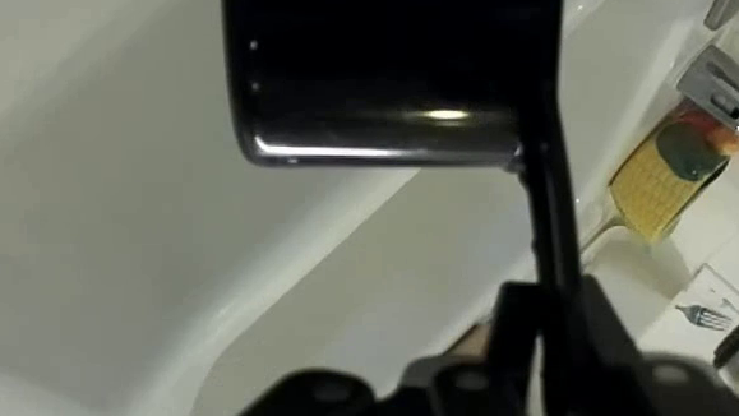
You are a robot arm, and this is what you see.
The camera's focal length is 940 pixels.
<question>Let me know whether point [198, 232] is farther from the camera than 770 mm. True or false?</question>
<answer>False</answer>
<question>Give the 3D distance separating point [28, 155] and the handle seen at [552, 227].</question>
<answer>Close to 370 mm.</answer>
<question>What's nearer the camera in this picture, the handle seen at [552, 227] or point [521, 382]?</question>
<answer>Point [521, 382] is closer to the camera.</answer>
<question>What's the depth to point [207, 138]?</question>
<answer>It's roughly 477 mm from the lens.</answer>
<question>Work out which of point [31, 371] and point [262, 190] is closer to the camera.</question>
<answer>Point [31, 371] is nearer.</answer>
